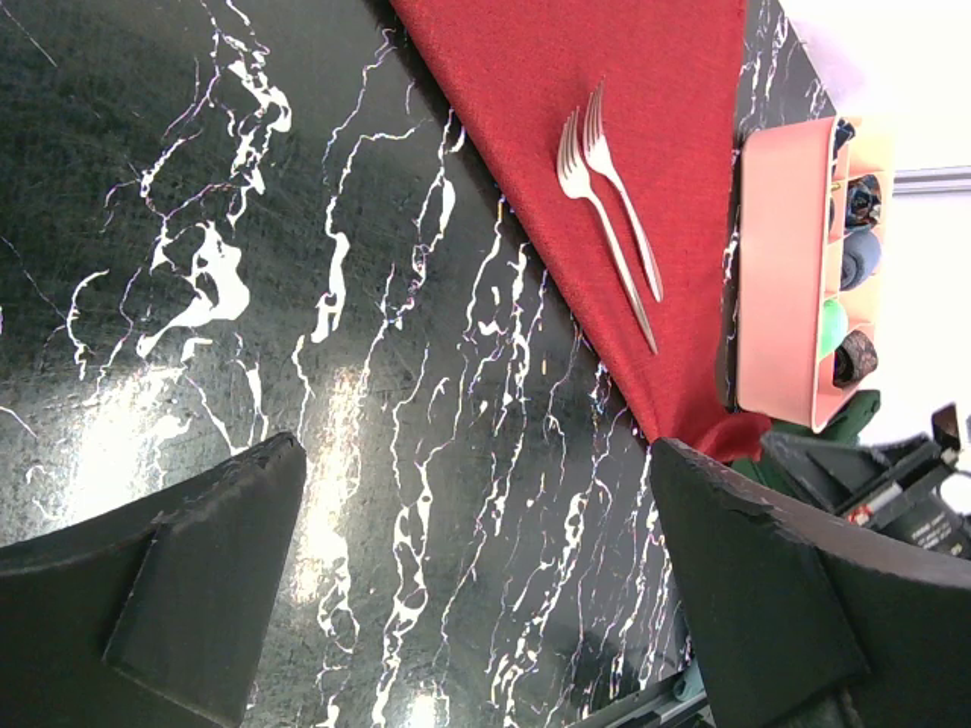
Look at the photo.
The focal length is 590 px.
The camera is separated from the fork at (571,170) by 38.3cm.
The camera is separated from the cloth at (513,64) by 33.2cm.
To grasp the fork at (571,170), the jaws have to slide right.
Compared with the jaws, the cloth at (513,64) is off to the right.
